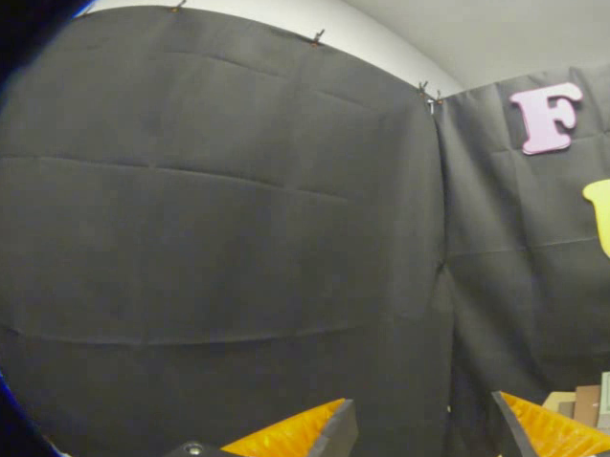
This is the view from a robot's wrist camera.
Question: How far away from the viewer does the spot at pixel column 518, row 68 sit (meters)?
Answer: About 1.958 m from the camera.

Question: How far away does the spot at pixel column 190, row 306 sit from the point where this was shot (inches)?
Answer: Close to 23.5 in.

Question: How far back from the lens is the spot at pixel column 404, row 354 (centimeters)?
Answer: Close to 81.5 cm.

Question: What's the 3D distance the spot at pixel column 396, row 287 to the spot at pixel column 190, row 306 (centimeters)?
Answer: ~59.6 cm

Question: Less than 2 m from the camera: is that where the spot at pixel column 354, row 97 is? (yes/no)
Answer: yes

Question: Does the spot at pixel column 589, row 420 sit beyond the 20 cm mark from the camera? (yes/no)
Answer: yes

